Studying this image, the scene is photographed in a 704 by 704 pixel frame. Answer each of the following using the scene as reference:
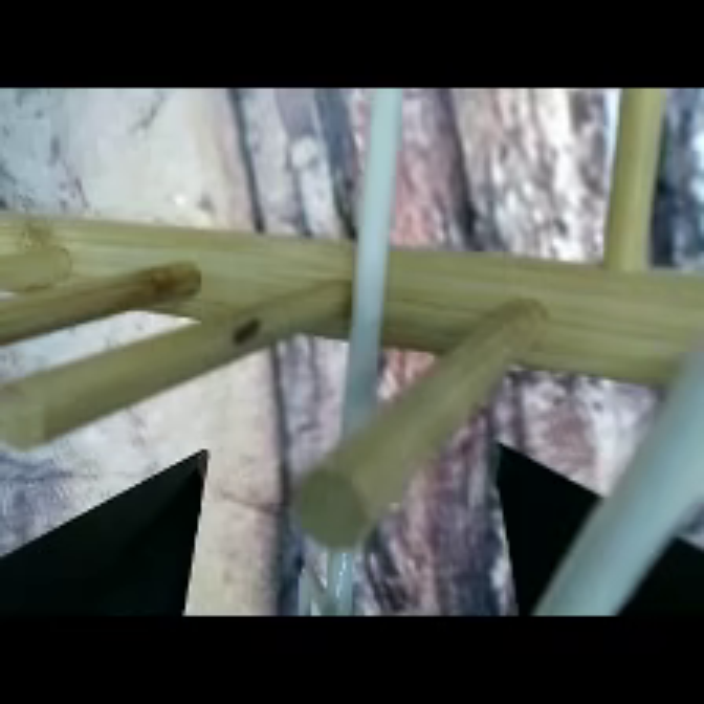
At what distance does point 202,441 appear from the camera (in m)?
0.223

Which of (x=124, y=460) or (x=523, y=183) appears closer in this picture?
(x=523, y=183)

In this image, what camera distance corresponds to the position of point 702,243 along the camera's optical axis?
15.5 centimetres

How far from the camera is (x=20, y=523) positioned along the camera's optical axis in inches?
10.59

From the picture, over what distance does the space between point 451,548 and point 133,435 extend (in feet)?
0.343

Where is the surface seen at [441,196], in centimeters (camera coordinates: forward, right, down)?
(17.7, 2.6, -3.9)

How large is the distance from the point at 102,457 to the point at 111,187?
8.6 cm

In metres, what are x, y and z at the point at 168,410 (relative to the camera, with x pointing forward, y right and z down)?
(0.227, -0.048, 0.014)

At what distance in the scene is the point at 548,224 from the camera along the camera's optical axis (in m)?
0.167

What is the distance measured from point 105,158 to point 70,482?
0.352 ft

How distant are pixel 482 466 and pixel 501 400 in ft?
0.058

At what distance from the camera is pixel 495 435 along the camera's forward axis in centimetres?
18.2

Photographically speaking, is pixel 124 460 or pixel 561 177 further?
pixel 124 460

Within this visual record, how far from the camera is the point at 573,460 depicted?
175mm

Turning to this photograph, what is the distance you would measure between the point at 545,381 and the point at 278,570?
97mm

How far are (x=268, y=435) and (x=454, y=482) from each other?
0.054 metres

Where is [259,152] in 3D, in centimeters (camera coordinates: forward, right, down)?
(19.6, -1.8, -5.5)

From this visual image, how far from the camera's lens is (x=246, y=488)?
0.720 feet

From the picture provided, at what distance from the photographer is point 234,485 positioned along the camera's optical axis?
221 mm

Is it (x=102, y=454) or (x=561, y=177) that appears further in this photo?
(x=102, y=454)

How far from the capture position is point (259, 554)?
0.223m
